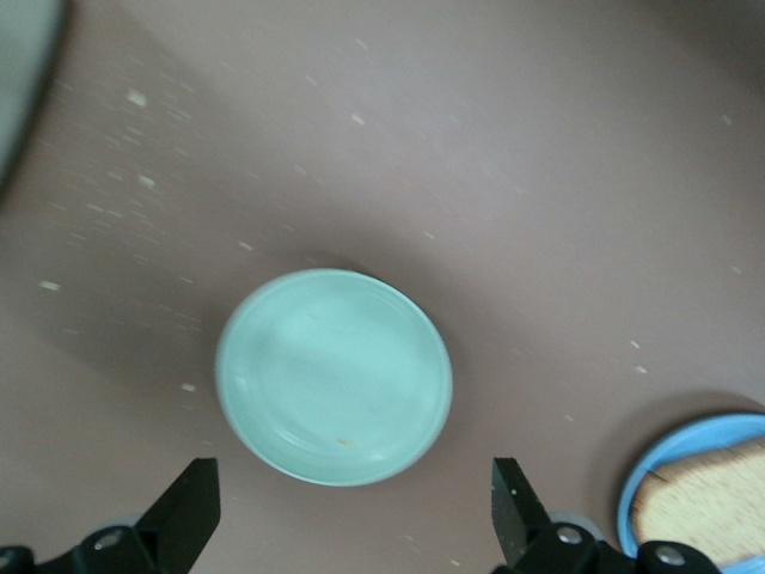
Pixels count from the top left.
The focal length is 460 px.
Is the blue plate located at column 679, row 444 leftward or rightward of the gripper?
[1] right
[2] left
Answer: [1]
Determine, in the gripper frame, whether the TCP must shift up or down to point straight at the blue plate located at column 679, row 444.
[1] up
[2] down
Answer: [2]
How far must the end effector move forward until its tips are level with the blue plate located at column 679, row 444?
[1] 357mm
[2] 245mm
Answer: [2]
